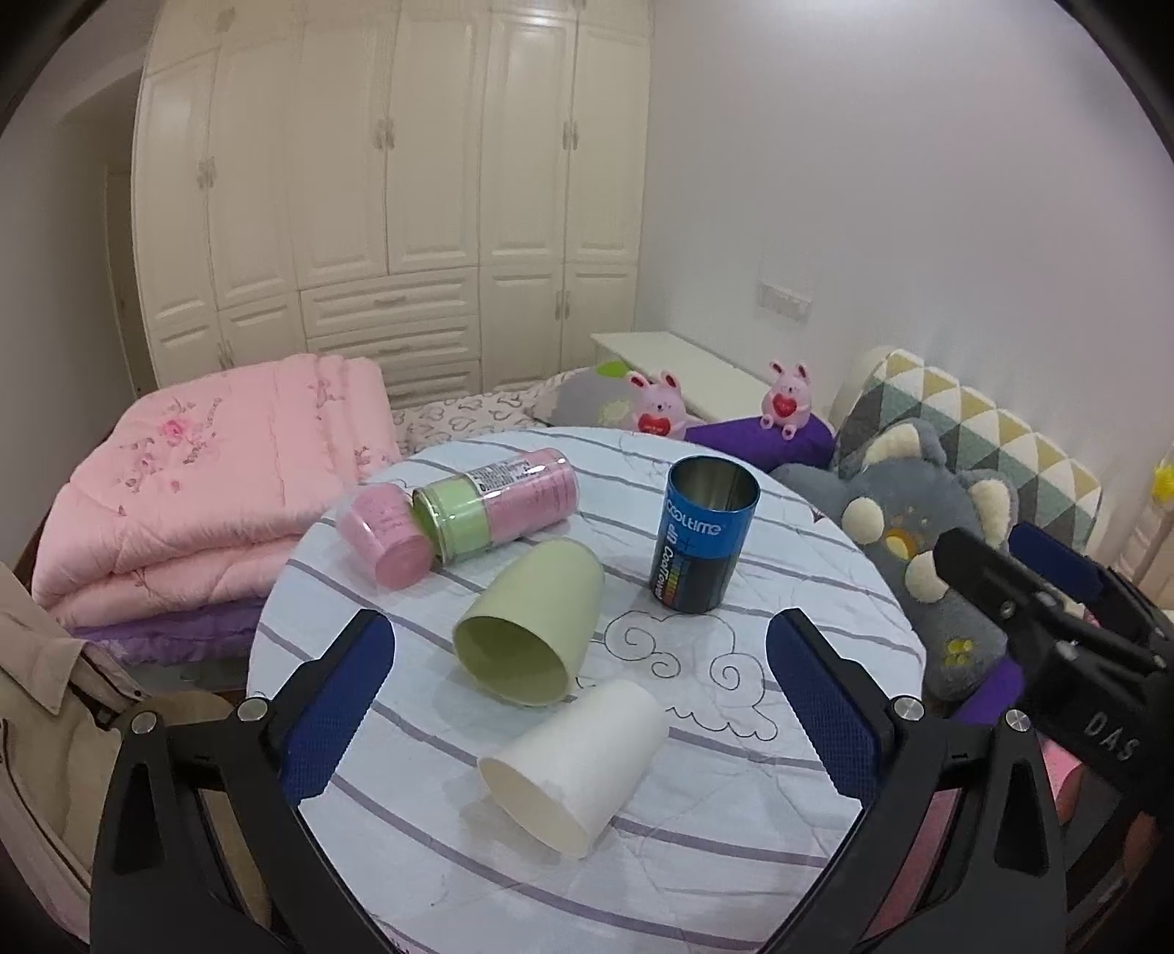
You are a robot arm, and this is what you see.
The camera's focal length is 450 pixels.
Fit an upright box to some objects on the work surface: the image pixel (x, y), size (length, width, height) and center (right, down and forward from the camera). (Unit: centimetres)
white cup: [563, 780], [8.9, 6.7, 7.1], [-0.1, 14.5, 20.2] cm

